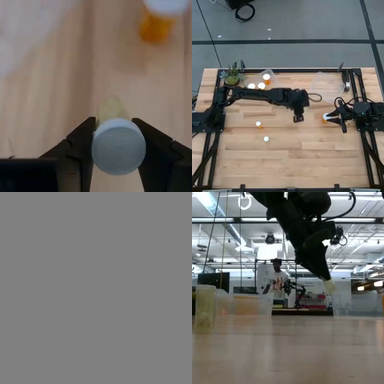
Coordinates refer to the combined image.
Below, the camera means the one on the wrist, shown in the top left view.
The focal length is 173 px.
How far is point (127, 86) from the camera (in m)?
0.210
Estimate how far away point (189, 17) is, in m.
0.224
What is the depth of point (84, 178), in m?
0.069
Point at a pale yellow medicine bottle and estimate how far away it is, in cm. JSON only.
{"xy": [110, 108], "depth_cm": 20.2}
